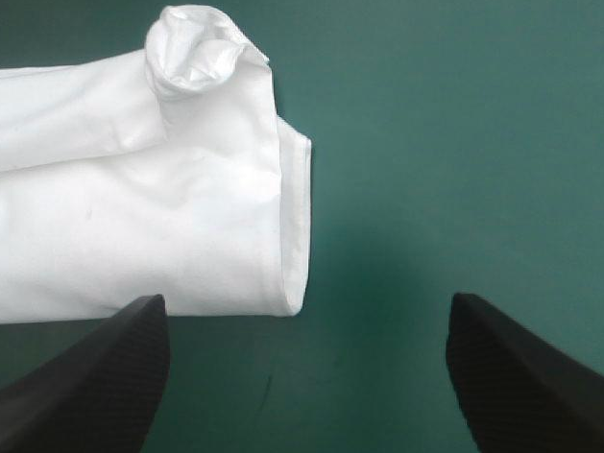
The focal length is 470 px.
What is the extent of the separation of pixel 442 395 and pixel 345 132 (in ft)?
0.48

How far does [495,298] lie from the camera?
0.25 metres

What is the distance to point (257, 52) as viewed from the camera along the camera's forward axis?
10.33 inches

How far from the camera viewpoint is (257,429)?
25.7cm

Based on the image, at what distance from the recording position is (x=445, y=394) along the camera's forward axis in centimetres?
24.8

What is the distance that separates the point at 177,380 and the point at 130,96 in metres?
0.16

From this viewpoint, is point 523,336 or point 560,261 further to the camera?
point 560,261

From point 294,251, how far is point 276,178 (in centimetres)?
4.0

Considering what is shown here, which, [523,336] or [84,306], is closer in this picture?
[523,336]

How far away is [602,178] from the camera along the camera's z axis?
0.24 metres

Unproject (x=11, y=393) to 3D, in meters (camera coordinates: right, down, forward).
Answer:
(-0.047, 0.027, 0.078)

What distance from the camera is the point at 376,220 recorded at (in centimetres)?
25.6

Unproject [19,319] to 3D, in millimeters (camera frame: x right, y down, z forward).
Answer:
(-154, 50, 263)

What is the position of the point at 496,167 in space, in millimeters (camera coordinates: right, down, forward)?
(103, -31, 251)

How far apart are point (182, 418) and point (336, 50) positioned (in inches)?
8.60

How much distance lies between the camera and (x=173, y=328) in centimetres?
26.4

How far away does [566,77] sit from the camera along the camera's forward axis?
0.817 feet

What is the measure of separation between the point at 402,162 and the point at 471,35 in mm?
79

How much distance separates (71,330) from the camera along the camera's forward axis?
27.0 cm

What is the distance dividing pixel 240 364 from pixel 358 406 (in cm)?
6.6

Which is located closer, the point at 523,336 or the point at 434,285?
the point at 523,336
